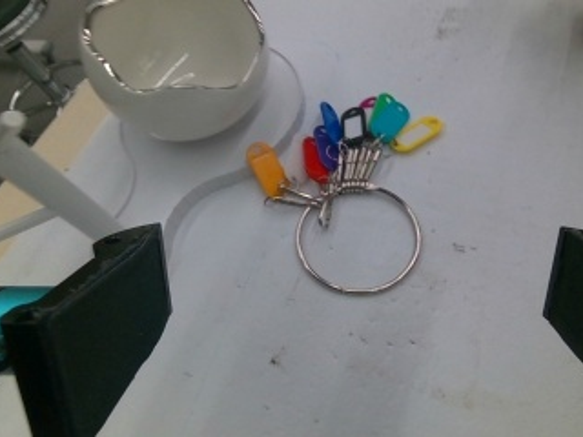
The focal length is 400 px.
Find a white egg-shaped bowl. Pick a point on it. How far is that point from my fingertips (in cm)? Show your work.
Where the fingertips would meet: at (353, 240), depth ~ 11.2 cm
White egg-shaped bowl: at (175, 51), depth ~ 32.4 cm
Forward = object depth - fingertip depth = 32.4 - 11.2 = 21.2 cm
Right of the fingertips ~ -12.6 cm
Down from the fingertips ~ -14.3 cm
Total distance = sqrt(forward**2 + right**2 + down**2) = sqrt(21.2**2 + (-12.6)**2 + (-14.3)**2) = 28.5 cm
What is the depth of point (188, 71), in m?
0.33
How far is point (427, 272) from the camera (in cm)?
26.5
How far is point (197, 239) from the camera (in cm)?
30.0
